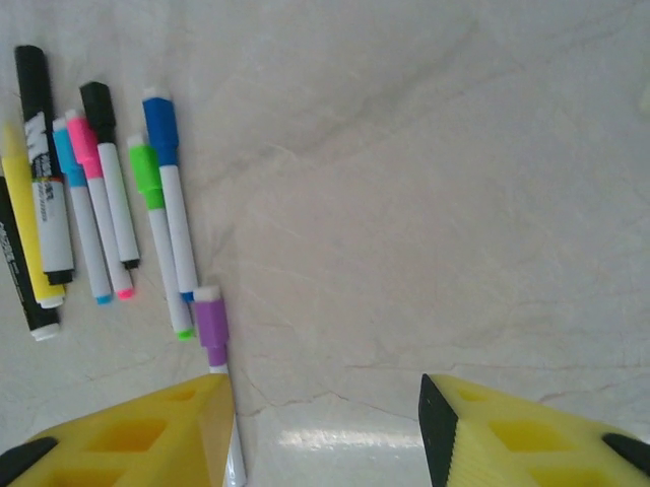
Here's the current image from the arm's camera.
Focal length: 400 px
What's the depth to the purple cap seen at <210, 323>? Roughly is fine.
8 inches, roughly.
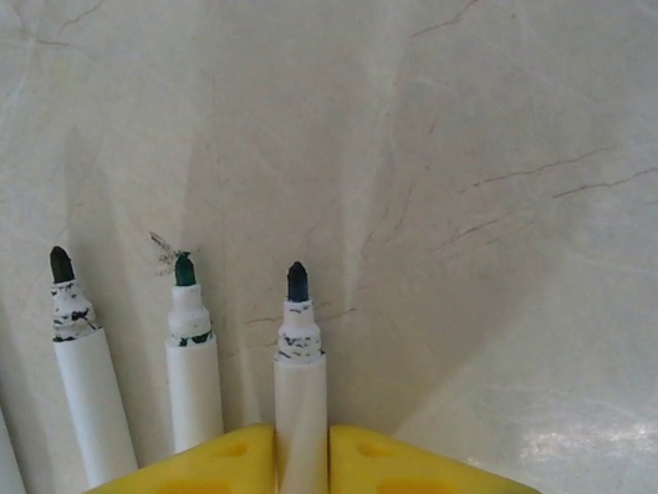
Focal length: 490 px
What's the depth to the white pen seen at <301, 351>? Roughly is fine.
3 inches, roughly.
